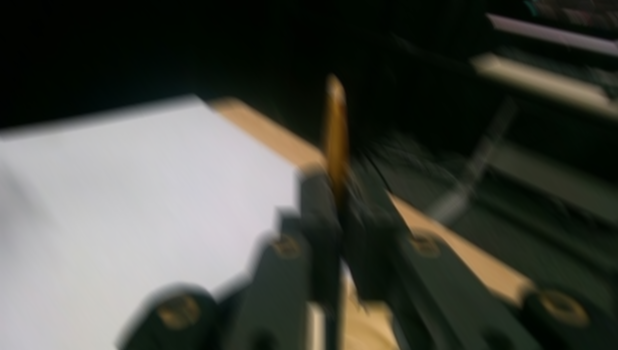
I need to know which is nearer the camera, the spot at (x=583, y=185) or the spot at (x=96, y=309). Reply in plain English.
Looks like the spot at (x=96, y=309).
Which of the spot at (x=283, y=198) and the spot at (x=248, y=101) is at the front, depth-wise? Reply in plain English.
The spot at (x=283, y=198), by the look of it.
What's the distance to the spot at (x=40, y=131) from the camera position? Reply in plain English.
Roughly 0.48 m from the viewpoint.
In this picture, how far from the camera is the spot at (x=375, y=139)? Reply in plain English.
Around 1.96 m.
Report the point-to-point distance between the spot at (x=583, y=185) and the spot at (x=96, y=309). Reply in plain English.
roughly 1.77 m
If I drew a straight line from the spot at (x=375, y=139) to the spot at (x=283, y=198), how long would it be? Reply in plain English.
Around 1.59 m, point to point.
